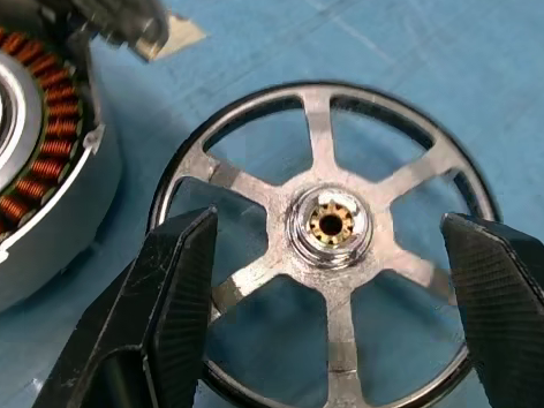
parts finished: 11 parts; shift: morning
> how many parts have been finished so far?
11 parts
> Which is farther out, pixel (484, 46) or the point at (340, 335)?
Pixel (484, 46).
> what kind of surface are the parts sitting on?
they're on a blue, slightly scuffed flat surface.
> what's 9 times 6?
it's 54
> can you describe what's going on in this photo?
a silvery spoked metal wheel with a dark rim lies between two black gripper fingers, with a small brass-colored gear at its center. to the left is part of a round motor-like piece with a ring of copper windings. a dark, blurry object is partly visible near the top left.
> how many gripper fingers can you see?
there are two gripper fingers.
